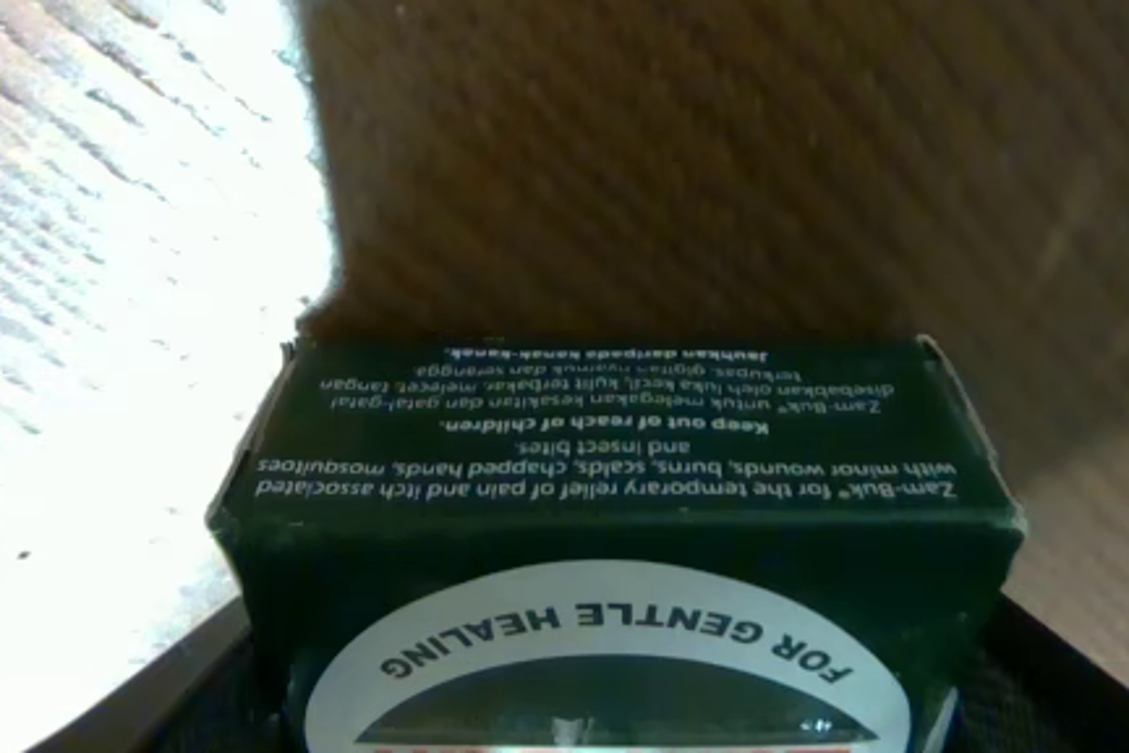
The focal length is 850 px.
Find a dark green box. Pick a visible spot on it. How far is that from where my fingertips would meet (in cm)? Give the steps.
Where the fingertips would meet: at (586, 600), depth ~ 9.5 cm
Dark green box: at (615, 485), depth ~ 6.6 cm
Ahead = object depth - fingertip depth = 6.6 - 9.5 = -2.9 cm
Right of the fingertips ~ 0.3 cm
Down from the fingertips ~ -1.9 cm
Total distance = sqrt(ahead**2 + right**2 + down**2) = sqrt((-2.9)**2 + 0.3**2 + (-1.9)**2) = 3.5 cm
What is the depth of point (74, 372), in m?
0.09
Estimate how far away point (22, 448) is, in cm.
9.6
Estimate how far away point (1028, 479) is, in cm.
9.6
